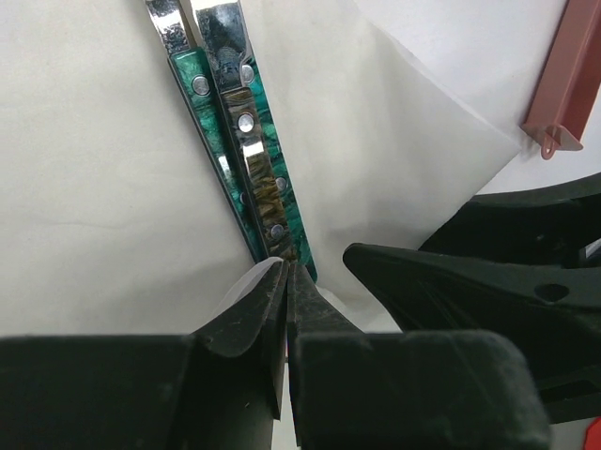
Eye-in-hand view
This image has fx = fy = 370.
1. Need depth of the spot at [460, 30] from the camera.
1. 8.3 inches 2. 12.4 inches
1
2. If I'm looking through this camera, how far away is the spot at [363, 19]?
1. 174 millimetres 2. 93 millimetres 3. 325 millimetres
1
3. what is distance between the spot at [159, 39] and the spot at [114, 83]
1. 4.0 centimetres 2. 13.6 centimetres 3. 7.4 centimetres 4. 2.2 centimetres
4
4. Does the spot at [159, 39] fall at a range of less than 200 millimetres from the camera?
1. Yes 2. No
1
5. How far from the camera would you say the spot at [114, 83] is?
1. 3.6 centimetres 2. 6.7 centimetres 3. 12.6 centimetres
3
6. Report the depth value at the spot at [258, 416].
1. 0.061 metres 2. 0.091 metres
1
